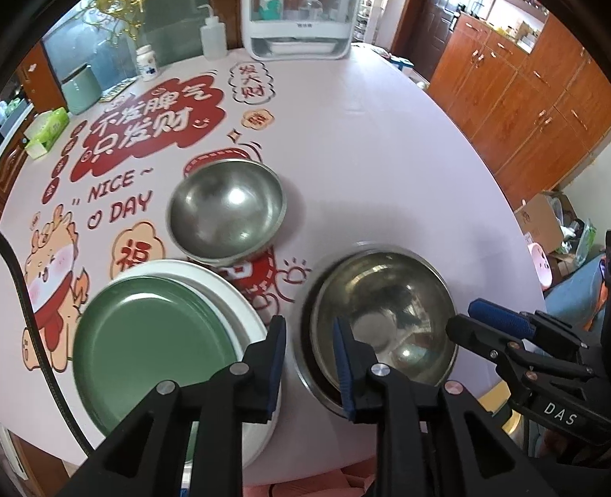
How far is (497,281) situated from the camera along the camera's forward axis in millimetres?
263

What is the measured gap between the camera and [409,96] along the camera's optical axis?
435mm

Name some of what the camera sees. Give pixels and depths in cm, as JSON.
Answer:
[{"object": "white plate", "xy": [232, 298], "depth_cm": 20.9}, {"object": "nested steel bowls", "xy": [382, 318], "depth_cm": 19.3}, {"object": "lone steel bowl", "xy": [227, 209], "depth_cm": 22.9}, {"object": "green plate", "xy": [148, 346], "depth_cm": 17.8}]

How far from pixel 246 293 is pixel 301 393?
11.1 cm

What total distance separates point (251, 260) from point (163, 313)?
0.341ft

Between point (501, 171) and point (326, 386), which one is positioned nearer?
point (326, 386)

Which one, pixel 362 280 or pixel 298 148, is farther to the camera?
pixel 298 148

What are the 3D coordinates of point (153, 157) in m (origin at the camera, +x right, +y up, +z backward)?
(-0.230, 0.141, -0.298)

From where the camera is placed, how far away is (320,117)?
35.5 centimetres

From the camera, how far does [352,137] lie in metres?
0.340

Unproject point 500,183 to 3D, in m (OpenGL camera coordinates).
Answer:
(1.395, 0.494, -1.291)

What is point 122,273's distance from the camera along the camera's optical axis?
0.675 feet

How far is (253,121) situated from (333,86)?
19.8 cm

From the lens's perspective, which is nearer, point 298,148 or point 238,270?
point 238,270

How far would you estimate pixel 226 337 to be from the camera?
185 millimetres

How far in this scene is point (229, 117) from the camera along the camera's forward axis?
1.119 ft

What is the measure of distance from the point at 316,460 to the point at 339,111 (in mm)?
485

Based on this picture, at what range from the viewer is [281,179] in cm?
29.3
